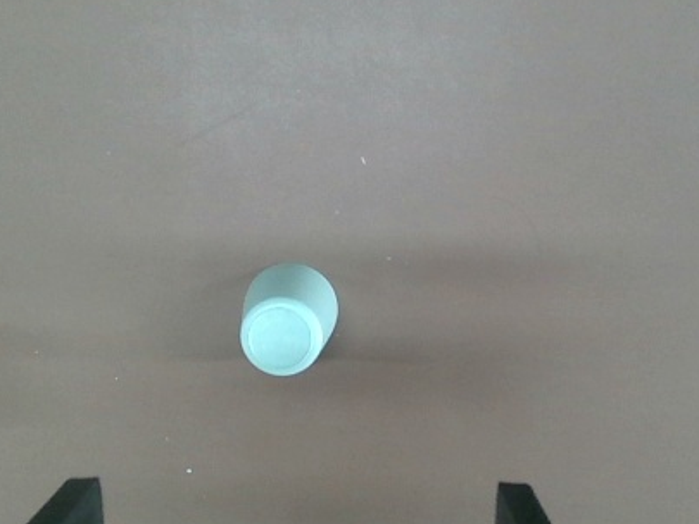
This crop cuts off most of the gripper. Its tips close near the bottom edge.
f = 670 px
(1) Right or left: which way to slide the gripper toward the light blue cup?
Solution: left
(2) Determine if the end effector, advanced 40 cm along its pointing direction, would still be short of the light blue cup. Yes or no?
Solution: no
